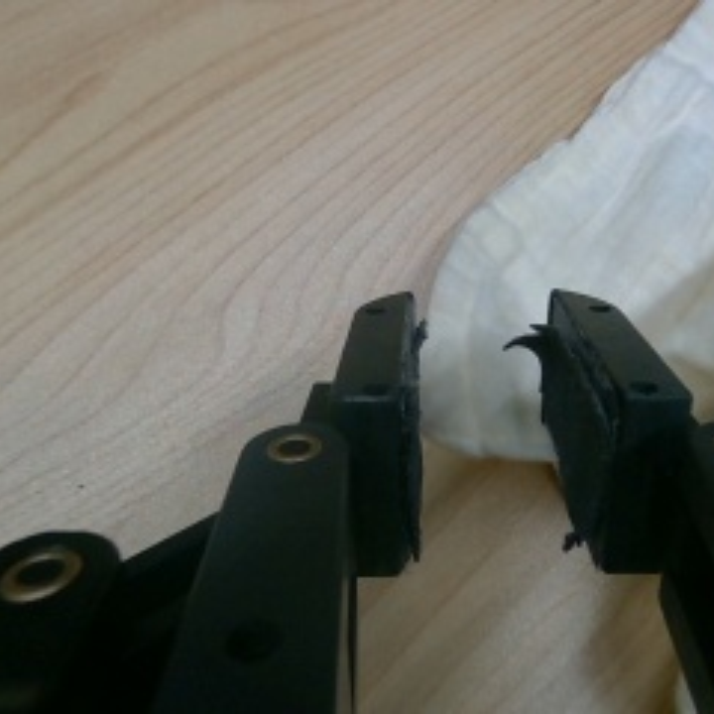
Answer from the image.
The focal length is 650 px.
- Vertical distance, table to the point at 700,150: 0.0cm
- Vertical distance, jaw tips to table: 2.7cm
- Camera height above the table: 13.0cm
